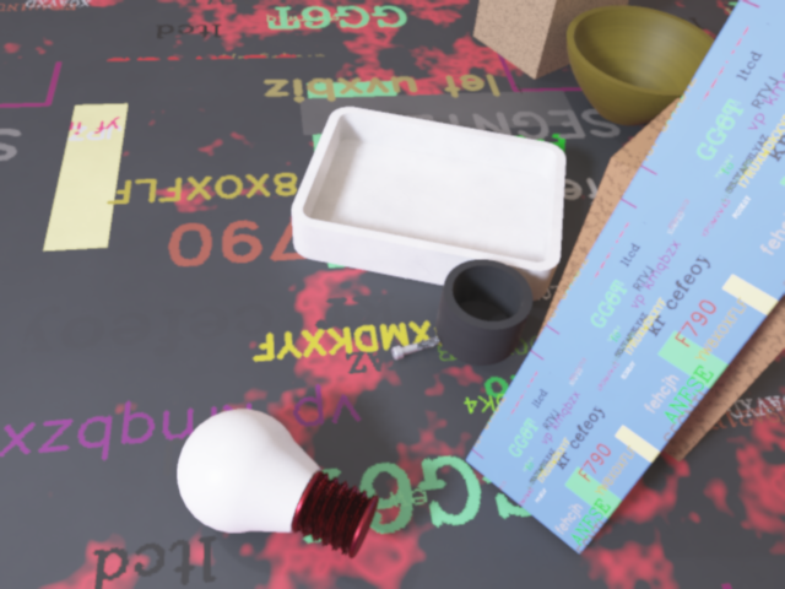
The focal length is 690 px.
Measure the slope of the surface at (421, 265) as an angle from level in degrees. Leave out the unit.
90
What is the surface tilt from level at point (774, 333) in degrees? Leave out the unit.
90
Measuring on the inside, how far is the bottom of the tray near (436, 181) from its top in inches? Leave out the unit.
0.8
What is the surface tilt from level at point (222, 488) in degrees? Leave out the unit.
42
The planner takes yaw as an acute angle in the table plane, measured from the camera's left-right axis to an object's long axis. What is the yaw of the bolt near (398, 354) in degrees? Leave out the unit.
23
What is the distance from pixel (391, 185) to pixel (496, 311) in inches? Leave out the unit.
4.1
